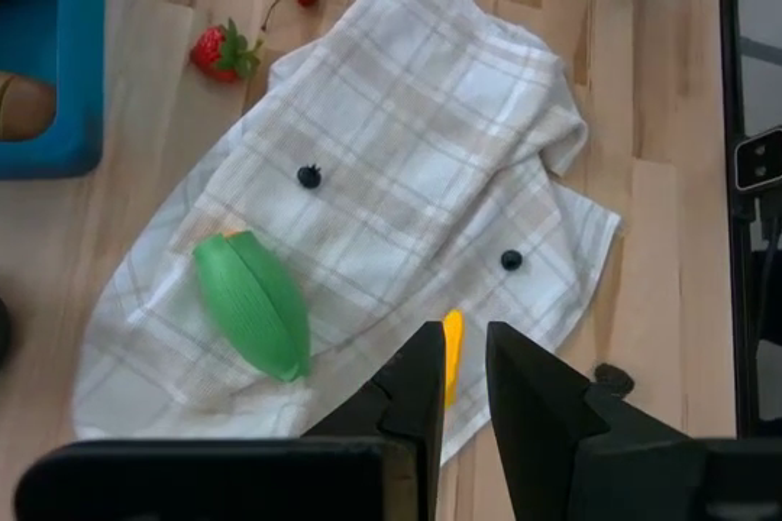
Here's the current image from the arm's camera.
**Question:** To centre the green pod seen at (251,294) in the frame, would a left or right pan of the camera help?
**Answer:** left

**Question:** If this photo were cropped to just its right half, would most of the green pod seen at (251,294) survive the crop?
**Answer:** no

